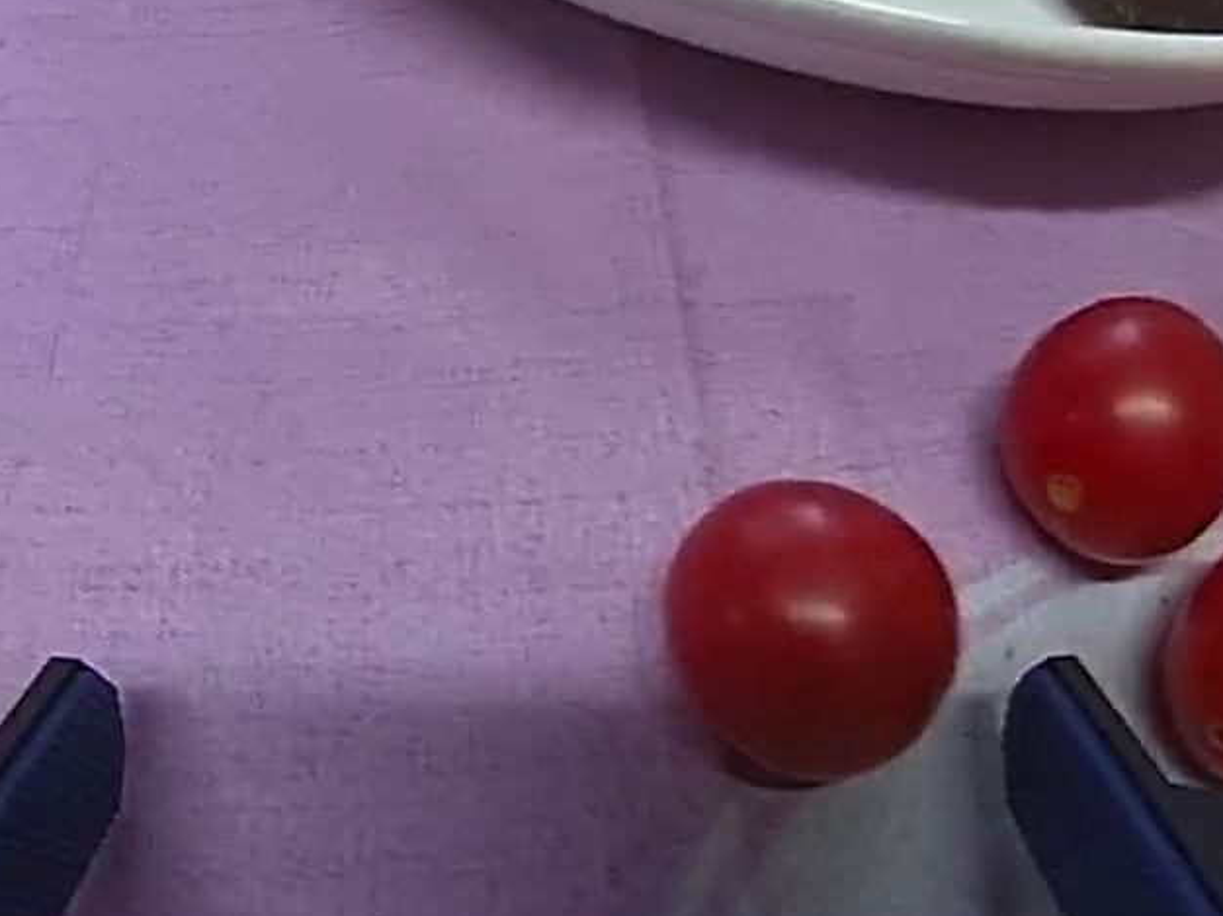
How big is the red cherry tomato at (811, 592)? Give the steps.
Physical size: about 3.0 cm
Opposite edges: (811, 481), (811, 786)
Size in the image = 786 - 481 = 305 px
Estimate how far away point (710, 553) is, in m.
0.11
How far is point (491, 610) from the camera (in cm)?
12.9
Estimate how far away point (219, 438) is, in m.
0.14
